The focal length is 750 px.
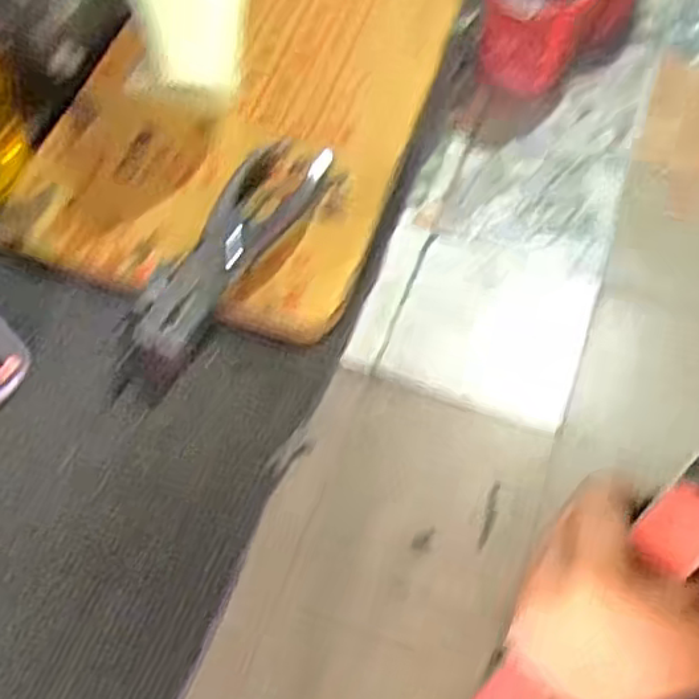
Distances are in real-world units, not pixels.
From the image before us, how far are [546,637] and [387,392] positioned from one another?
47.03 inches

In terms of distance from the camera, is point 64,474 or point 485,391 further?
point 485,391

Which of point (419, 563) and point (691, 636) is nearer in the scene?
point (691, 636)

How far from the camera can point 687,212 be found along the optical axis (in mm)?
1893

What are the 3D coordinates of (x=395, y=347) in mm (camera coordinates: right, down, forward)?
(101, -4, 1656)

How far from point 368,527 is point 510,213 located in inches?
34.14

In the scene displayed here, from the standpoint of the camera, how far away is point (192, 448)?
43.6cm

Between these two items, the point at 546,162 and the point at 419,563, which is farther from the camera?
the point at 546,162

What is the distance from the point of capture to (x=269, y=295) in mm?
468

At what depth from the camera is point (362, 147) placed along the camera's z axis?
1.758 feet

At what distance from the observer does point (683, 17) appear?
7.390 ft

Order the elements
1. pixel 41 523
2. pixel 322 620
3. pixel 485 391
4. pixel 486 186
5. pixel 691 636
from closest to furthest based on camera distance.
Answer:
pixel 691 636
pixel 41 523
pixel 322 620
pixel 485 391
pixel 486 186

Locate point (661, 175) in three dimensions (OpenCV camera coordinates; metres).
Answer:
(0.808, -0.451, 1.937)

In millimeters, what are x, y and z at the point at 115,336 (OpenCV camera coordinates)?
(-139, -8, 446)

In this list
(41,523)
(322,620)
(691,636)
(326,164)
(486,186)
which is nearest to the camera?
(691,636)

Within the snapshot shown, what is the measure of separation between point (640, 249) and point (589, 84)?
512 millimetres

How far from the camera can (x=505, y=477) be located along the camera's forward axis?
150.6cm

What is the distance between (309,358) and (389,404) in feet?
3.487

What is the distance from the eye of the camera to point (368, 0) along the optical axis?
603 mm

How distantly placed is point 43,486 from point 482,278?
1.467 metres

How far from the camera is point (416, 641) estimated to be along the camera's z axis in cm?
142.3

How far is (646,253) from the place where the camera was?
1.828 m

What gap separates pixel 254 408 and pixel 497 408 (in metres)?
1.281
